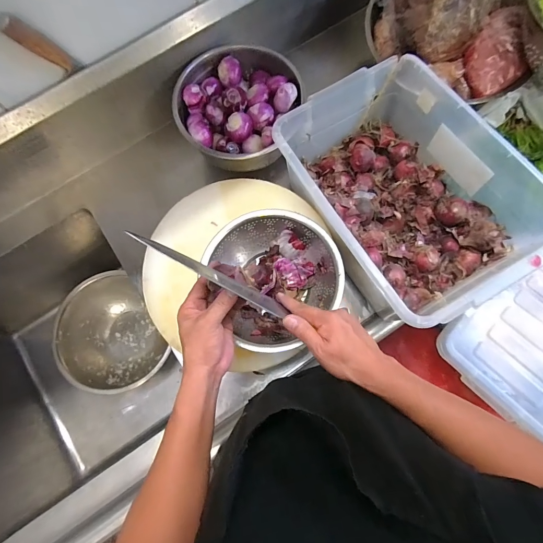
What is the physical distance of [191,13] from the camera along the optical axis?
58.5 cm

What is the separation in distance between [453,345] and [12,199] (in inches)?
39.60

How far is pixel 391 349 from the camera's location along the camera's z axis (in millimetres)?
902

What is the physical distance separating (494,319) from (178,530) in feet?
2.482

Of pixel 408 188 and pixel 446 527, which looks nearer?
pixel 446 527

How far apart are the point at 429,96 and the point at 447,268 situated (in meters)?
0.310

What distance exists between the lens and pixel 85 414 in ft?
3.100

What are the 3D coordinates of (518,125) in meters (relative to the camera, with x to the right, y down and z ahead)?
(0.524, -0.310, 0.662)

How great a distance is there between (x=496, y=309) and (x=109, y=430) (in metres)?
1.121

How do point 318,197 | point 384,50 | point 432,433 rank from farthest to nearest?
point 384,50
point 318,197
point 432,433

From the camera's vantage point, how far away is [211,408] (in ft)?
1.274

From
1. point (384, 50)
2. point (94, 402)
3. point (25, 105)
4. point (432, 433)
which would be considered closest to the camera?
point (432, 433)

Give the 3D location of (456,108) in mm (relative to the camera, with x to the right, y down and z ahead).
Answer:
(316, -279, 534)

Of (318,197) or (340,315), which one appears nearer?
(340,315)

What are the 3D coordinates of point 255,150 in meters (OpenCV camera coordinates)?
(-0.032, -0.238, 0.613)

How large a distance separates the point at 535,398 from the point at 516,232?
39.3cm

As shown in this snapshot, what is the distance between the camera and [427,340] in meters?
0.874

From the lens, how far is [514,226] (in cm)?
54.1

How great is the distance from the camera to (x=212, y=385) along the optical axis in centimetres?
38.7

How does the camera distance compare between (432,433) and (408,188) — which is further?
(408,188)

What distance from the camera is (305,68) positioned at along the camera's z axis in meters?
0.756

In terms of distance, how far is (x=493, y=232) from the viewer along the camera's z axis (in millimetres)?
528

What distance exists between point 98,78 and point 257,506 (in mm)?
711
